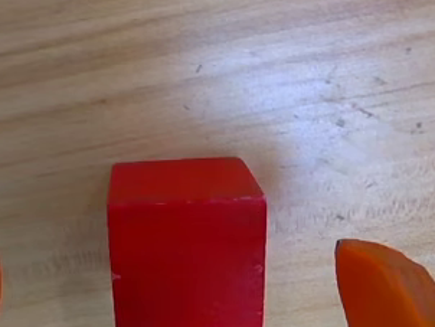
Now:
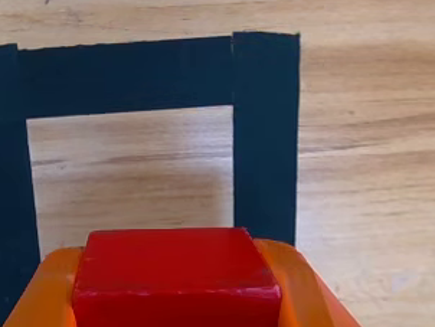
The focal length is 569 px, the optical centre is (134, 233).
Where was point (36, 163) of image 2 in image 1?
out of view
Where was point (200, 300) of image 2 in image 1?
moved
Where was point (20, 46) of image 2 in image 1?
out of view
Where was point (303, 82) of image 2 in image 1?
out of view
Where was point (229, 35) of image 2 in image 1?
out of view
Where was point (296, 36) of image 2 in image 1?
out of view
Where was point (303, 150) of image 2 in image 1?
out of view
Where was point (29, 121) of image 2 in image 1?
out of view
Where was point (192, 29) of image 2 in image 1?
out of view
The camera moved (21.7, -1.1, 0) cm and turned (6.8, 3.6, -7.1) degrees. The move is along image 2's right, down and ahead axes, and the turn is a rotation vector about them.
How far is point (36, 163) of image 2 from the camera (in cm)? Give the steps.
Match in image 1: out of view, so can't triangulate
Estimated depth ≈ 17.4 cm
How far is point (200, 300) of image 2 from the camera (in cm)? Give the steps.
Match in image 1: it moved, so can't triangulate
Estimated depth ≈ 10.8 cm
